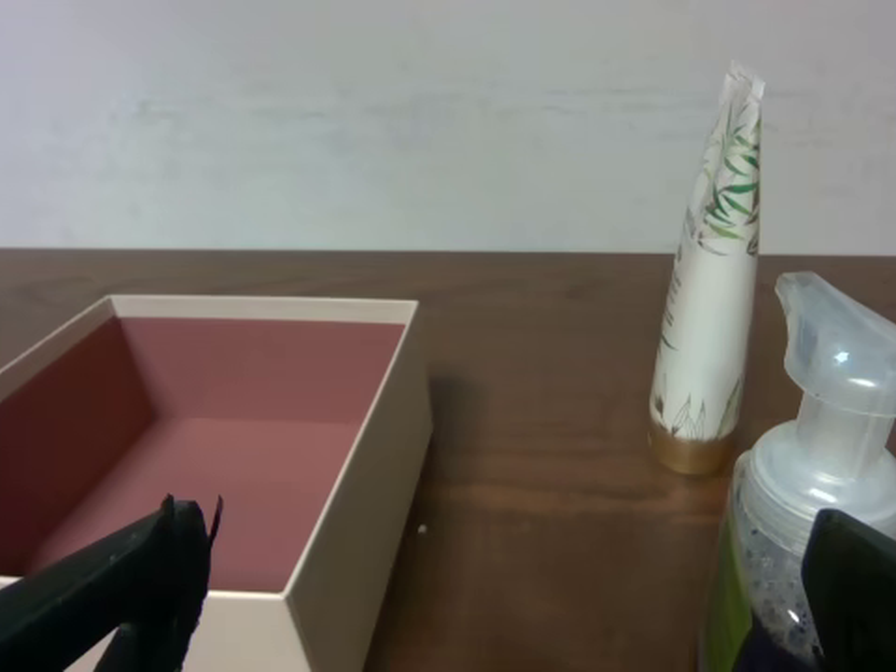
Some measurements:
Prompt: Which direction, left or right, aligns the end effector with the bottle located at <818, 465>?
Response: right

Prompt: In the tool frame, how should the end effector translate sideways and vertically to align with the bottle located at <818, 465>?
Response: right 84 mm / down 28 mm

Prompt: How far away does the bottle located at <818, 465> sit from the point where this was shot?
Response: 161 mm

